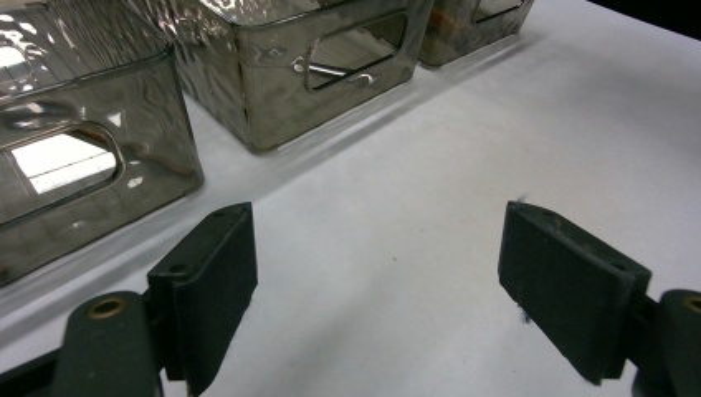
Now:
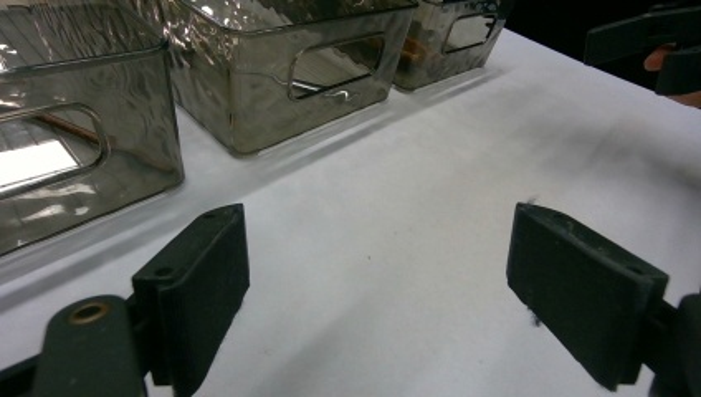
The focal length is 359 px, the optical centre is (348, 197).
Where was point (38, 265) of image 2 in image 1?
[69, 277]
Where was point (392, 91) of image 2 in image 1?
[418, 69]
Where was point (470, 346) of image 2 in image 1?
[503, 354]
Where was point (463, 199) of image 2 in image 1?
[496, 188]
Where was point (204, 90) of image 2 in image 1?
[218, 85]
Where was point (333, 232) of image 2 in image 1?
[357, 232]
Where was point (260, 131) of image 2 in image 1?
[278, 126]
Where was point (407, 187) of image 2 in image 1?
[435, 178]
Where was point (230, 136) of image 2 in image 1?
[248, 133]
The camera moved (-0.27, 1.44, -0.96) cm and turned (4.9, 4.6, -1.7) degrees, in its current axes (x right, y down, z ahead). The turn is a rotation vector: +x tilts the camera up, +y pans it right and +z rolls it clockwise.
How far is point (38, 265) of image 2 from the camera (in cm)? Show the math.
In image 1: (69, 277)
Lens distortion: small
With the camera's turn undone = (69, 277) rotated by (-4.9, -4.6, 1.7) degrees = (9, 307)
Parallax in y = 307 - 265 = 42 px
Pixels from centre = 307 - 197 = 110 px
Depth = (focal length × move down - pixels from centre × move ahead) / parallax = (359 × 1.44 - 110 × (-0.96)) / 42 = (516.96 - (-105.6)) / 42 = 622.56 / 42 = 14.8 cm
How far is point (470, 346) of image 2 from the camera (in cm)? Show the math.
In image 1: (503, 354)
Lens distortion: small
With the camera's turn undone = (503, 354) rotated by (-4.9, -4.6, 1.7) degrees = (470, 391)
Parallax in y = 391 - 346 = 45 px
Pixels from centre = 391 - 197 = 194 px
Depth = (focal length × move down - pixels from centre × move ahead) / parallax = (359 × 1.44 - 194 × (-0.96)) / 45 = (516.96 - (-186.24)) / 45 = 703.2 / 45 = 15.6 cm
